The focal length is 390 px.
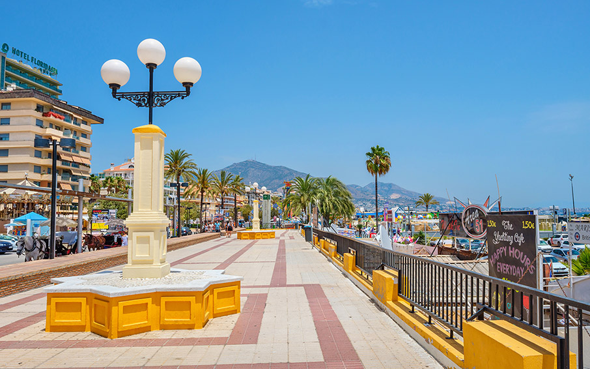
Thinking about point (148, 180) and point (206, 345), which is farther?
point (148, 180)

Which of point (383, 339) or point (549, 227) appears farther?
point (549, 227)

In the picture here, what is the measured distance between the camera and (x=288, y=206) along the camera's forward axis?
6394 centimetres

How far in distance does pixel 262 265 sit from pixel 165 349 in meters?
10.2

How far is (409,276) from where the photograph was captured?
272 inches

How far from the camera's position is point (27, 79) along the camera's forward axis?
3078 inches

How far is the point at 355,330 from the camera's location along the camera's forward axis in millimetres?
6367

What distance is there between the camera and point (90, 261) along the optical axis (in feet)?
45.7

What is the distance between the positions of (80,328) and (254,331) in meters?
2.75

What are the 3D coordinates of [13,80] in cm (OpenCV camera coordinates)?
(-5394, -1989, 7562)

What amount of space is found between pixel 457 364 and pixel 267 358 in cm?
227

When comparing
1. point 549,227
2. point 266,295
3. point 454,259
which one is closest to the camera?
point 266,295

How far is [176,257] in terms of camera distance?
1973 cm

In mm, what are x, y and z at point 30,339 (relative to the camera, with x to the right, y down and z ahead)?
(-3953, 2315, 5910)

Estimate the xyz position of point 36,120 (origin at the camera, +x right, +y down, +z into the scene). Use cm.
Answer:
(-3862, -950, 5906)

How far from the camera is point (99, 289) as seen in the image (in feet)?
19.7

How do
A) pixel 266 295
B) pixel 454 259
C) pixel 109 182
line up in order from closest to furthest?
pixel 266 295 < pixel 454 259 < pixel 109 182

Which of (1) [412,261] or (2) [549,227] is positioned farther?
(2) [549,227]

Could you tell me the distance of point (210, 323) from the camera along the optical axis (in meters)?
6.75

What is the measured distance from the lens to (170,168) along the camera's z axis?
1759 inches

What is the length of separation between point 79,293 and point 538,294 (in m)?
6.23

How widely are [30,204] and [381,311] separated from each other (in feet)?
193

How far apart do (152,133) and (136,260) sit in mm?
2309
